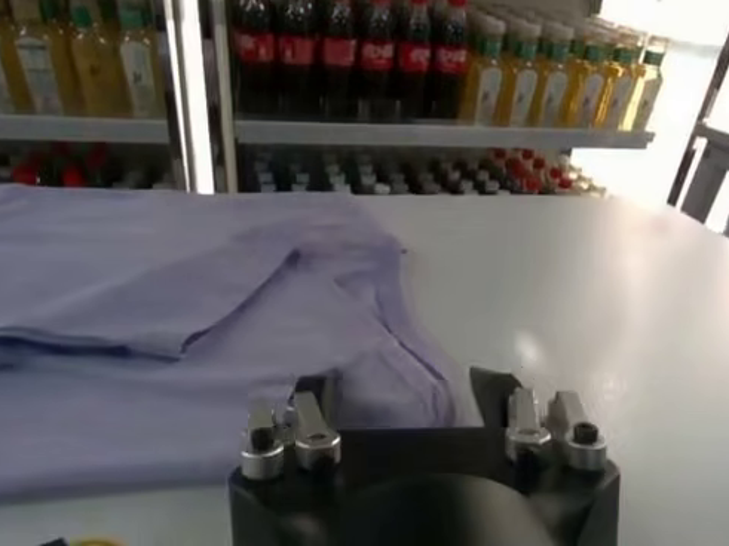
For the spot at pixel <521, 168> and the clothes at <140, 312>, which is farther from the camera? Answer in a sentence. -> The spot at pixel <521, 168> is further away.
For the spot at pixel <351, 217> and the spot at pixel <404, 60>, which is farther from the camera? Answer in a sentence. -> The spot at pixel <404, 60> is further away.
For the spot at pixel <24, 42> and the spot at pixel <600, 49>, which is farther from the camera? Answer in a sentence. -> The spot at pixel <600, 49> is further away.
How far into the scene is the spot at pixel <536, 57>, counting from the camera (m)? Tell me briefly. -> Roughly 0.936 metres from the viewpoint.
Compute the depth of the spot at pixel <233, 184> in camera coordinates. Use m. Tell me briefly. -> Around 0.887 metres.
